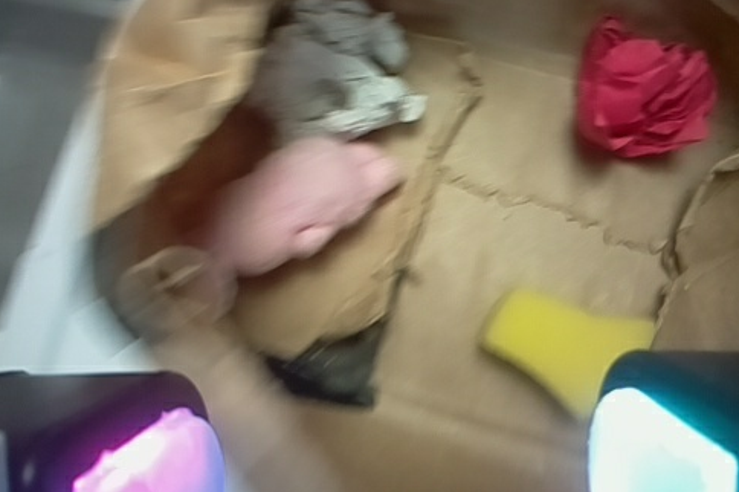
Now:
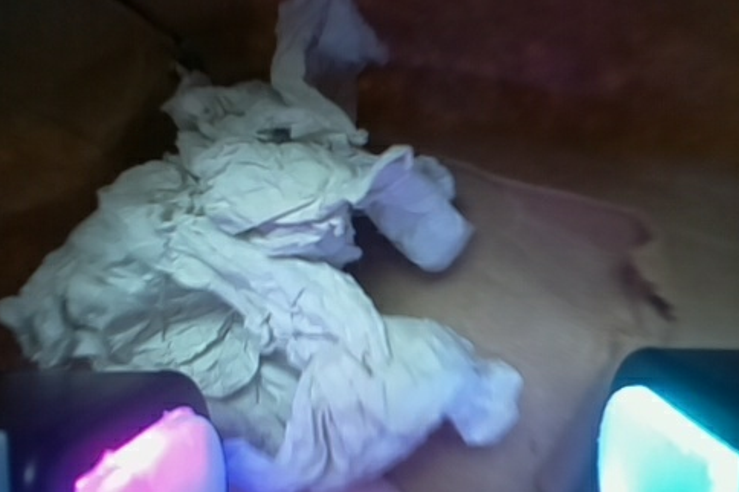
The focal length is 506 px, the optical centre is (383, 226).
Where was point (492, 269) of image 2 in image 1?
[413, 71]
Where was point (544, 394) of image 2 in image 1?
[433, 115]
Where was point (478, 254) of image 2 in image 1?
[408, 66]
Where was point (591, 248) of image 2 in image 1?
[451, 62]
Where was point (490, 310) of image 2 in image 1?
[413, 86]
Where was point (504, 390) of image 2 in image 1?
[417, 102]
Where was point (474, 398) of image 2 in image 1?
[406, 101]
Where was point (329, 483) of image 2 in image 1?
[361, 126]
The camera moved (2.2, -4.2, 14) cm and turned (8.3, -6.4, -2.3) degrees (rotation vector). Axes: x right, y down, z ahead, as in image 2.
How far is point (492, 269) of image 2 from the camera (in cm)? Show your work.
Same point in image 1: (413, 71)
Lens distortion: small
Without the rotation = (413, 71) rotated by (-8.3, 6.4, 2.3) degrees = (473, 149)
Shift in y = 149 − 269 = -120 px
Pixels from centre = 149 − 226 = -77 px
Depth = (focal length × move down − pixels from centre × move ahead) / shift = (506 × (-4.2) − (-77) × 14) / (-120) = (-2125.2 − (-1078)) / (-120) = -1047.2 / (-120) = 8.7 cm
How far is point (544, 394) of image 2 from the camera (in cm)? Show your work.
Same point in image 1: (433, 115)
Lens distortion: small
Without the rotation = (433, 115) rotated by (-8.3, 6.4, 2.3) degrees = (492, 192)
Shift in y = 192 − 394 = -202 px
Pixels from centre = 192 − 226 = -34 px
Depth = (focal length × move down − pixels from centre × move ahead) / shift = (506 × (-4.2) − (-34) × 14) / (-202) = (-2125.2 − (-476)) / (-202) = -1649.2 / (-202) = 8.2 cm
